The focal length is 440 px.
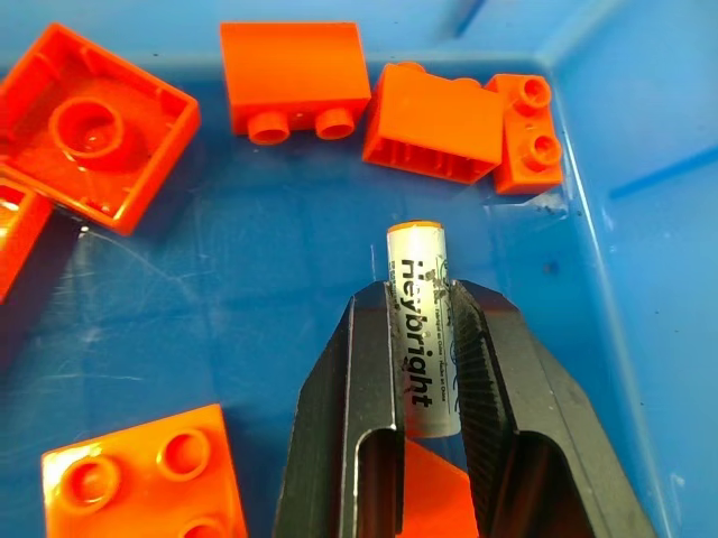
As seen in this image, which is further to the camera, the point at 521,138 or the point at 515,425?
the point at 521,138

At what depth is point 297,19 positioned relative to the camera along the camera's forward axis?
11.5 centimetres

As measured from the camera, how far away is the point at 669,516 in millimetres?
125

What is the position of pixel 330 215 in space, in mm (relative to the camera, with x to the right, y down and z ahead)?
(-6, -14, 120)

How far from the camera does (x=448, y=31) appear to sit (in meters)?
0.129

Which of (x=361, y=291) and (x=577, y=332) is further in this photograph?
(x=577, y=332)

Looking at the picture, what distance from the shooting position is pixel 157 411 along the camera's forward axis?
0.100m

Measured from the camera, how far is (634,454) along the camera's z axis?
5.12 inches

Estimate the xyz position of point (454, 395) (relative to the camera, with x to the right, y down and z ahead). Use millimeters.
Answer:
(23, 29, 100)

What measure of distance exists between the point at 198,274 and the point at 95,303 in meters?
0.023

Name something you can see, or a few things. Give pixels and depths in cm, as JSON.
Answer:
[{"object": "battery", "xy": [422, 325], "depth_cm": 10.1}]

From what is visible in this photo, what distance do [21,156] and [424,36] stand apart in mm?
107

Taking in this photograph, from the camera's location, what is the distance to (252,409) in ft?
0.347

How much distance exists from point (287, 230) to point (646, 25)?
0.368 feet

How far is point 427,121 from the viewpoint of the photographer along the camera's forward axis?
4.49 inches

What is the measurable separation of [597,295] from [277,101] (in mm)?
112

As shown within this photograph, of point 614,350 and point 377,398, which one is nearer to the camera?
point 377,398

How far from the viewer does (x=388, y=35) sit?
12.5 centimetres
